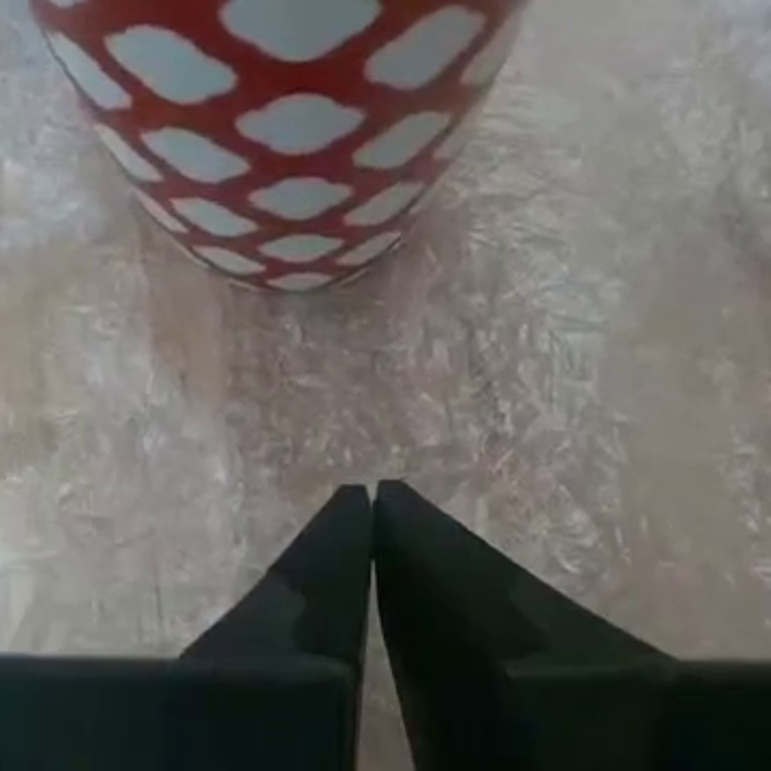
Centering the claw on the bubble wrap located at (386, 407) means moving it 0.007 meters right and 0.001 meters up.
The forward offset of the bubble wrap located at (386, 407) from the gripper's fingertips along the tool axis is 0.040 meters.
